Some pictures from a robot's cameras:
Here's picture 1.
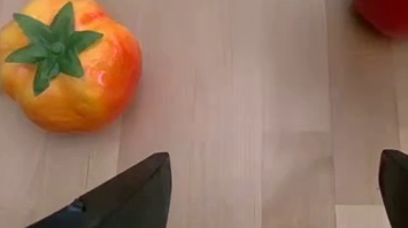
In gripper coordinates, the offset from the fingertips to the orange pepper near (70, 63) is 10cm left, 1cm up and 9cm forward.
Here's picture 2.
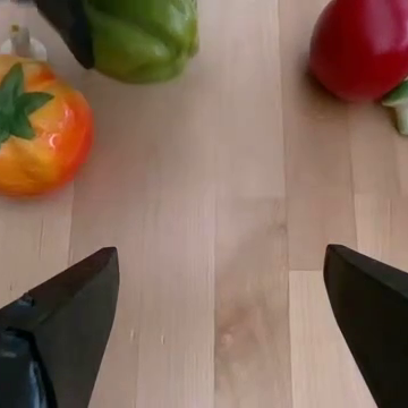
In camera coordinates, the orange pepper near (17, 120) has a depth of 19cm.
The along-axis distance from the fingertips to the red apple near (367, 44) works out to 14cm.
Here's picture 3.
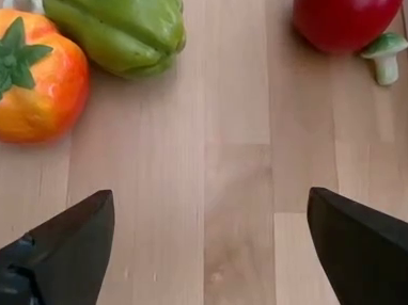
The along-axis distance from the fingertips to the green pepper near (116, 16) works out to 13cm.
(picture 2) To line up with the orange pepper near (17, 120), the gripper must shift left.
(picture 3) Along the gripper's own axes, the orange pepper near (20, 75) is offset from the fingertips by 9cm left, 3cm up and 9cm forward.
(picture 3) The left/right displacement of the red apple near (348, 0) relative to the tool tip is 10cm right.
